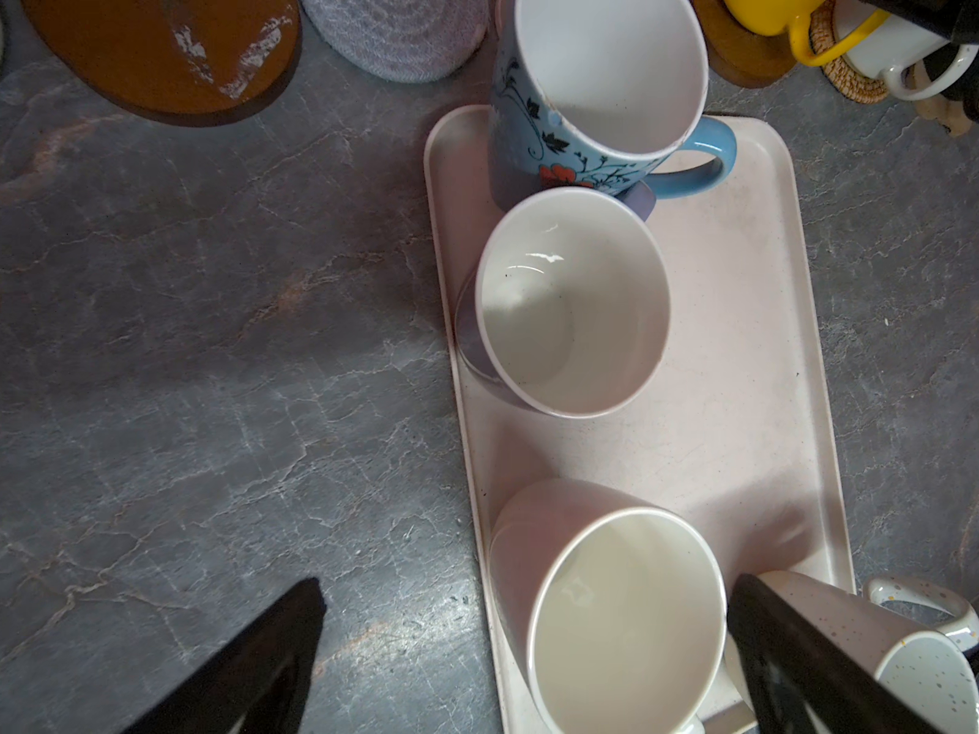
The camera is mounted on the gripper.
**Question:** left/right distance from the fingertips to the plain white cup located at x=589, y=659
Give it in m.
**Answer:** 0.029 m right

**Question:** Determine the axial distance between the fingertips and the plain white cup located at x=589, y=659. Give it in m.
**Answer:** 0.048 m

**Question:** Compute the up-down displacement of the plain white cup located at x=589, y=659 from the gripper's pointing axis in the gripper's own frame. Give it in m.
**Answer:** 0.108 m down

